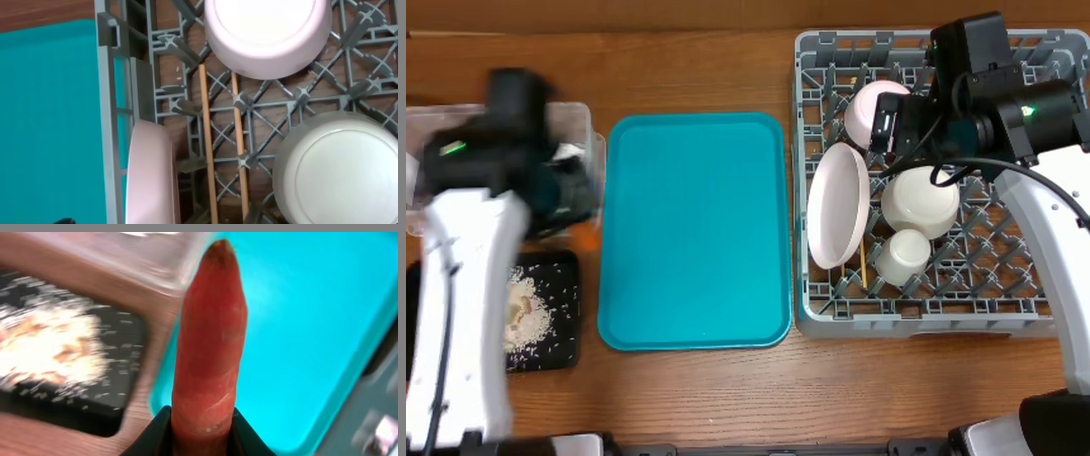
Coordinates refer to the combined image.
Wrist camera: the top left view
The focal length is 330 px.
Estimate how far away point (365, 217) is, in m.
0.240
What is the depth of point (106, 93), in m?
0.269
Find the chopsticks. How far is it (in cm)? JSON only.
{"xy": [209, 159], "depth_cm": 33.4}
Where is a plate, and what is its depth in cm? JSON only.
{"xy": [150, 210], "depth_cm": 16.7}
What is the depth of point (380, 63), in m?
0.306
